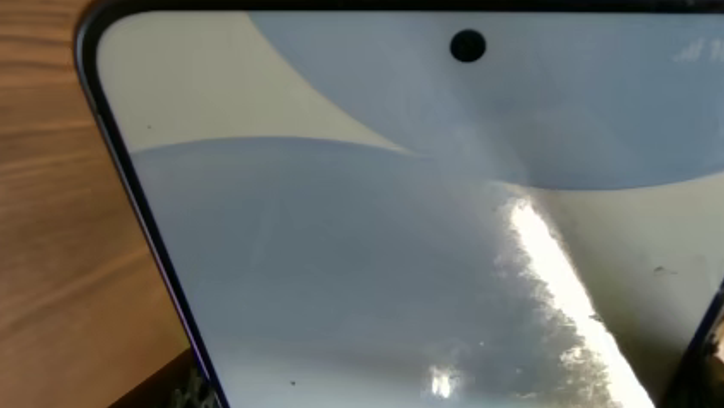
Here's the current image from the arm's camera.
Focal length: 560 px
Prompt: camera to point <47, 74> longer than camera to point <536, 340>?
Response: Yes

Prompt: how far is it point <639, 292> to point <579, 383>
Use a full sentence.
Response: The Euclidean distance from point <639, 292> to point <579, 383> measures 0.9 in.

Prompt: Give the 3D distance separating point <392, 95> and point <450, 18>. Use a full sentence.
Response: The straight-line distance between point <392, 95> and point <450, 18> is 0.4 in.

